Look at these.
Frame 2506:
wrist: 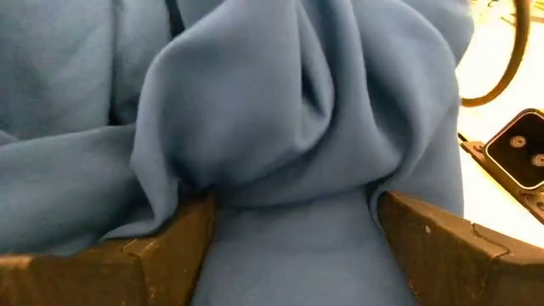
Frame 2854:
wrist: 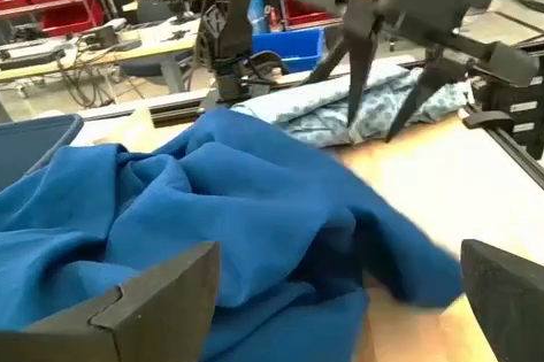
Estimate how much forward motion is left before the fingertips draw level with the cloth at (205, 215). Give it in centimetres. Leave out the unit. 7.8
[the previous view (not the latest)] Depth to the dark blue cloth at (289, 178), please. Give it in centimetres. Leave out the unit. 9.3
